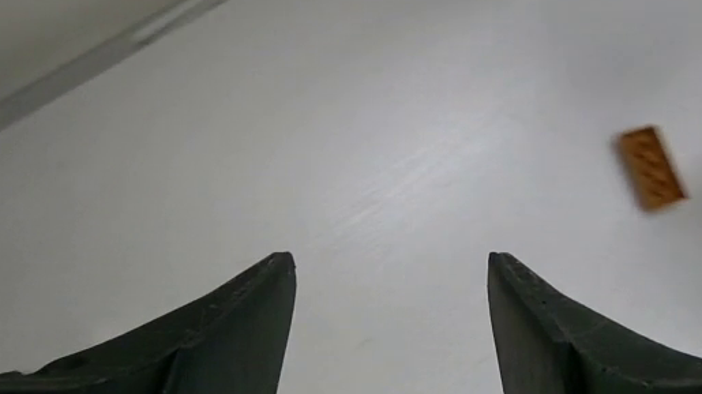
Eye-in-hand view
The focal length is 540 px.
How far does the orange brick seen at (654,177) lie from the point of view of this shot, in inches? Approx. 16.1in
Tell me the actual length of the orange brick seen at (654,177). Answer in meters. Approx. 0.063m
